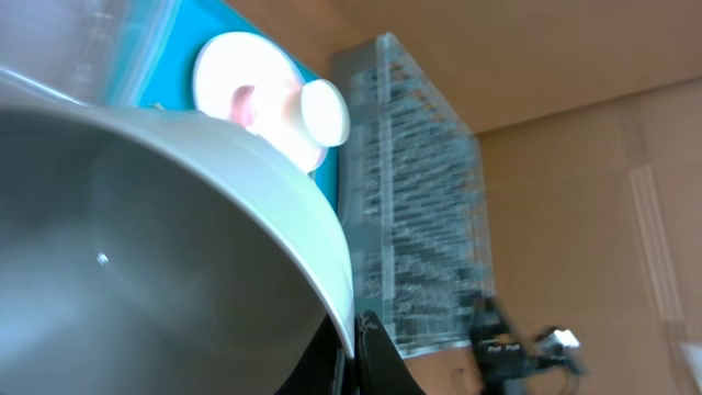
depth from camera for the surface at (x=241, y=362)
0.137 meters, roughly.
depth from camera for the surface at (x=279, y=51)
0.465 meters, roughly.
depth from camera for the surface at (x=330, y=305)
0.070 meters, roughly.
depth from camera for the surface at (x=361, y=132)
0.532 meters, roughly.
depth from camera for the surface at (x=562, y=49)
0.762 meters, roughly.
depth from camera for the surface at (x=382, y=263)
0.456 meters, roughly.
